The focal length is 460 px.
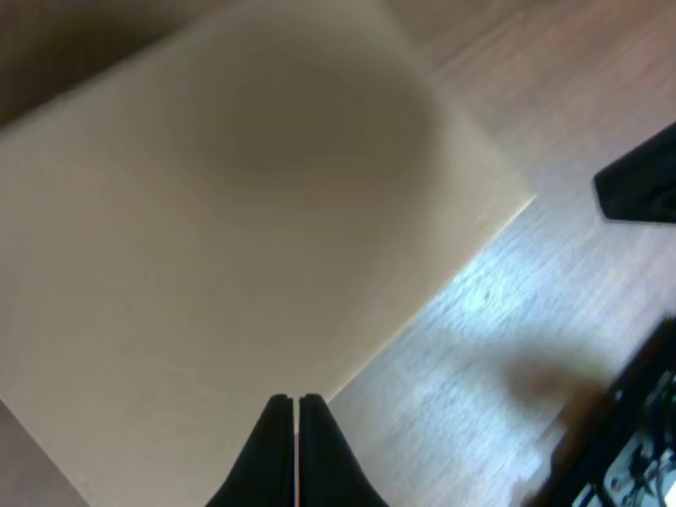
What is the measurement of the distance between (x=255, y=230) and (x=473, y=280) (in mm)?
230

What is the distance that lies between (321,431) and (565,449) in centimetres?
39.6

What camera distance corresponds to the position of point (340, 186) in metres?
0.178

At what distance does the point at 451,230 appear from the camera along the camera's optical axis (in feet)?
0.623

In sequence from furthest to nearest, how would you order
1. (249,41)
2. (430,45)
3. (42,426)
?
1. (430,45)
2. (249,41)
3. (42,426)

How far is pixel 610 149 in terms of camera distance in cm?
42.6

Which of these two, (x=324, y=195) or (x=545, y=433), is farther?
(x=545, y=433)

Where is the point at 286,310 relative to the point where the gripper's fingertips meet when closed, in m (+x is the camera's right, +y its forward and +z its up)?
(-0.010, 0.072, 0.013)

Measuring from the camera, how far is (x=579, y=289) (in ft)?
1.327

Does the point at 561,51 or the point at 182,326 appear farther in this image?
the point at 561,51

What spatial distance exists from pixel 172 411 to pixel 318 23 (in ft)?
0.519

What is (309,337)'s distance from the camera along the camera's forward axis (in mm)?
169

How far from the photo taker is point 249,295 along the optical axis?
163 millimetres

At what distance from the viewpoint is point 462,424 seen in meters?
0.346

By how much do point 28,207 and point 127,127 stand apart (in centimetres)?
4.2

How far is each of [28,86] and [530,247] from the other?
36.0 centimetres

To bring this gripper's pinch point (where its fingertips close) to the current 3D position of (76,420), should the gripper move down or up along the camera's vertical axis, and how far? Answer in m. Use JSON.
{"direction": "down", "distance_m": 0.020}

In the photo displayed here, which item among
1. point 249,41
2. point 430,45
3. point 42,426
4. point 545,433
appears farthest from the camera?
point 545,433

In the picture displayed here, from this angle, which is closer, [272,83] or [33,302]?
[33,302]

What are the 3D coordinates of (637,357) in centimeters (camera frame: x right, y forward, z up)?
(27.3, 43.8, -9.5)

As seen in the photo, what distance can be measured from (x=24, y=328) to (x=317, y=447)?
0.382 feet

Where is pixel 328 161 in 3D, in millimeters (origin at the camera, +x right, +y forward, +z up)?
(-4, 178, 36)

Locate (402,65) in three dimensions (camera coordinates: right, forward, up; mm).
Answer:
(26, 193, 79)

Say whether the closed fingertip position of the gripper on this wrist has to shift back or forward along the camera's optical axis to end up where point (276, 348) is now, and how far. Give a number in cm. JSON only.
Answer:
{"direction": "forward", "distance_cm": 7.0}

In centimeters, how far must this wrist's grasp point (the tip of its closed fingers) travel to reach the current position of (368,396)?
22.7

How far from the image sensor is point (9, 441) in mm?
218

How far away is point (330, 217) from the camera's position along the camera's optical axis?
17.6cm
